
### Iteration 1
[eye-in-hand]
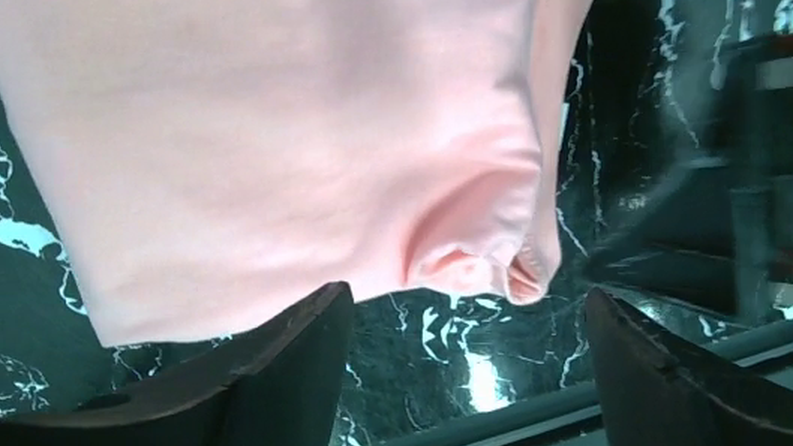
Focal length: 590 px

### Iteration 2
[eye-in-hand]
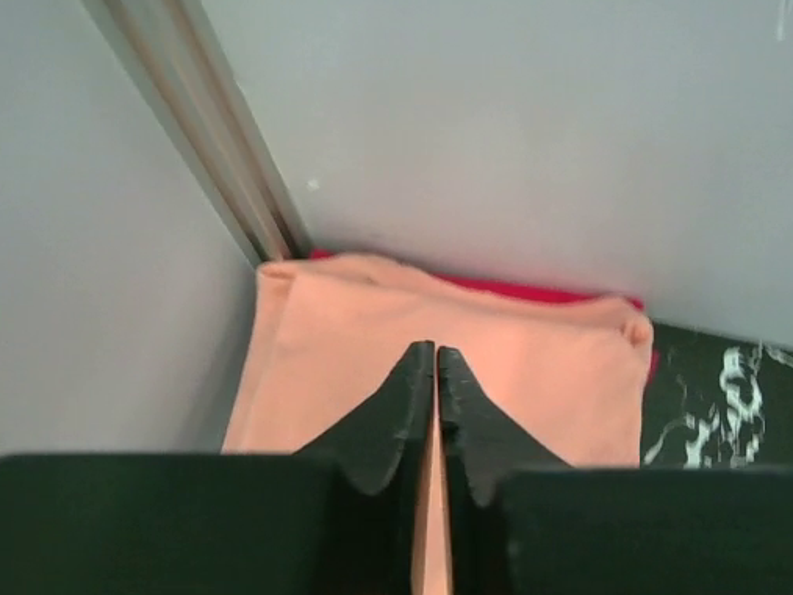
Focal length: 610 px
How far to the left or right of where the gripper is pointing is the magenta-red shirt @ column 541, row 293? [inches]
2.6 inches to the right
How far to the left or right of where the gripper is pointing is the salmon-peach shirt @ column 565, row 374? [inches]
2.9 inches to the right
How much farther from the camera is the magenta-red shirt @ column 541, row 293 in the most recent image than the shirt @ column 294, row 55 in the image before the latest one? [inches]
7.2 inches
